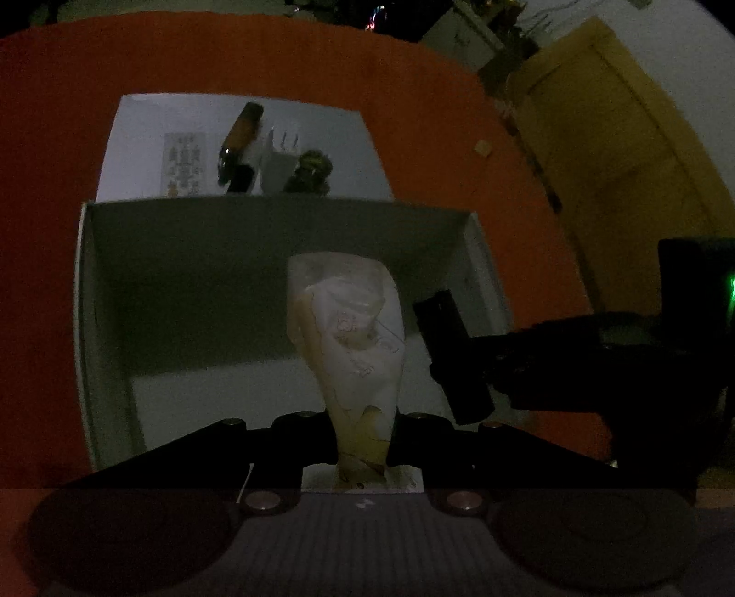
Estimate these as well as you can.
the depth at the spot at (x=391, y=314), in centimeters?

Roughly 10.9 cm.

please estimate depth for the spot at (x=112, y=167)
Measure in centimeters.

Its depth is about 24.3 cm.

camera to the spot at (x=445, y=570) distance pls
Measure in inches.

Looks like 1.7 in.

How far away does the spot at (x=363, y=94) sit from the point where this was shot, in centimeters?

About 51.7 cm.

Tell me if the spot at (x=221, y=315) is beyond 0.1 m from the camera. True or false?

True

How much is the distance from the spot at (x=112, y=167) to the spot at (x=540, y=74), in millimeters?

Roughly 1091 mm in a straight line.

